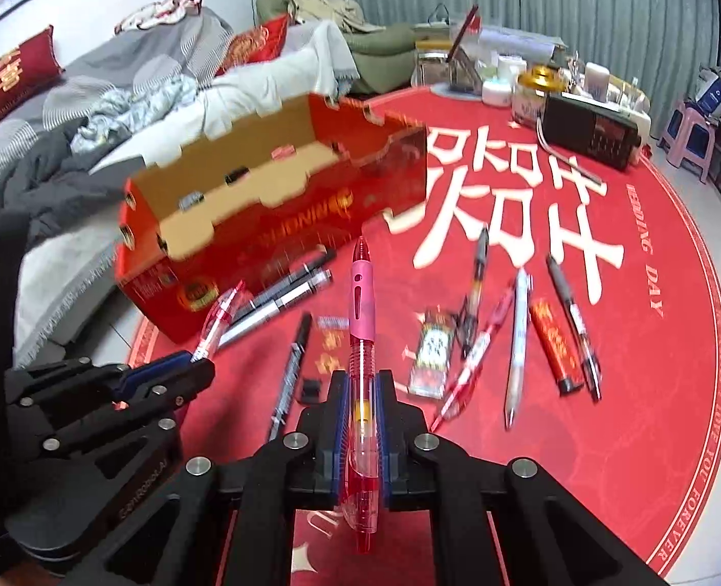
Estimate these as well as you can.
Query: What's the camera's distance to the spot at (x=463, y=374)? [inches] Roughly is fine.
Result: The spot at (x=463, y=374) sits about 8 in away.
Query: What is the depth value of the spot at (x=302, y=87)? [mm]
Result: 1172 mm or so.
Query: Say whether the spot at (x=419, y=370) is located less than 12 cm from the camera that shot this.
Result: no
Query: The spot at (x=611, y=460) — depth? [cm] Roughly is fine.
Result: Around 14 cm.
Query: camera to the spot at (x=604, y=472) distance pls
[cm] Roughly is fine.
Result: Around 14 cm.
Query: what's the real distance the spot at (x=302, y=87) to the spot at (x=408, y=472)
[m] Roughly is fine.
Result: Estimated: 1.48 m.
